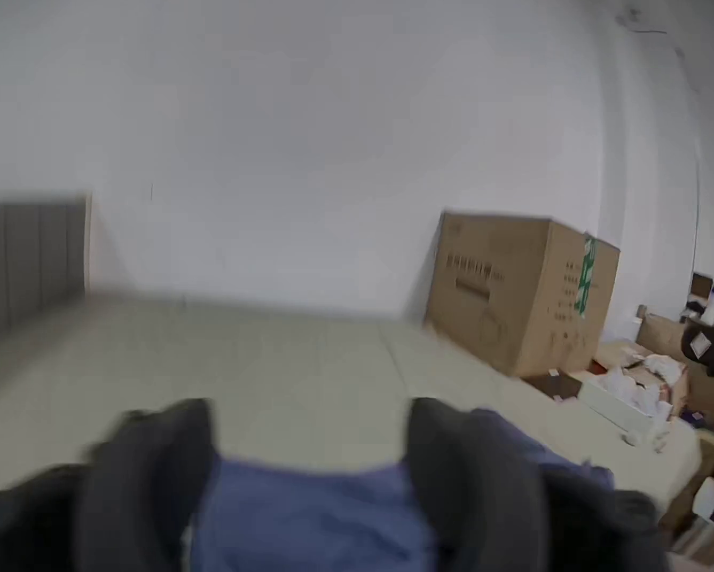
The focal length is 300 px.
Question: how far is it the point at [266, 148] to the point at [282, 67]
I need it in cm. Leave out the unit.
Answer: 37.5

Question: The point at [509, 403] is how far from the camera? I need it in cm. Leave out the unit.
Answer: 77.0

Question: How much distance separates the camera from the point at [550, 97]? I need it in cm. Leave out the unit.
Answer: 143.7

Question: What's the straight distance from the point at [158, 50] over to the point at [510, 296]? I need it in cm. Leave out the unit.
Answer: 166.0

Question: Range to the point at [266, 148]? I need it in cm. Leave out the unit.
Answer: 106.5

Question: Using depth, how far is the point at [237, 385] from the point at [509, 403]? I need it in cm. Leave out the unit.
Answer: 73.6

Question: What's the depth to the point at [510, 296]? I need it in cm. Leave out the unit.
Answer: 92.8

